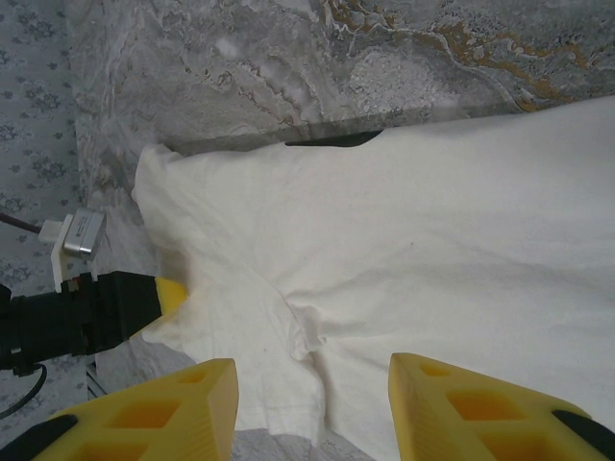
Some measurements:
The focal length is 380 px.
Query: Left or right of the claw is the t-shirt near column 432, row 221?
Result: Right
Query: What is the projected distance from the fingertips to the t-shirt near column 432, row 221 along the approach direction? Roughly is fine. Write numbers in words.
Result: Eleven centimetres
